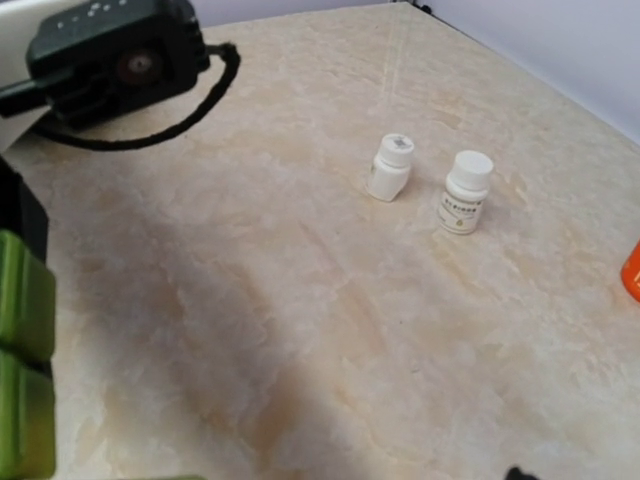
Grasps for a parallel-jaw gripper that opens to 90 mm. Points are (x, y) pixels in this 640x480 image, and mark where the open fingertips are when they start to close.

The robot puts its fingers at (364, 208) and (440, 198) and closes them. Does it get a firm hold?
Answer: No

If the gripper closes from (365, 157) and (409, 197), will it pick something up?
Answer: Yes

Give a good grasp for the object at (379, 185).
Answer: [[358, 169], [421, 181]]

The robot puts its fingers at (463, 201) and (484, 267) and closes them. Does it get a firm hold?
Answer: No

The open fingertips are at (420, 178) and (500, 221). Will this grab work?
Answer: Yes

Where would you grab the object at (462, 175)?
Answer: [[430, 184], [497, 205]]

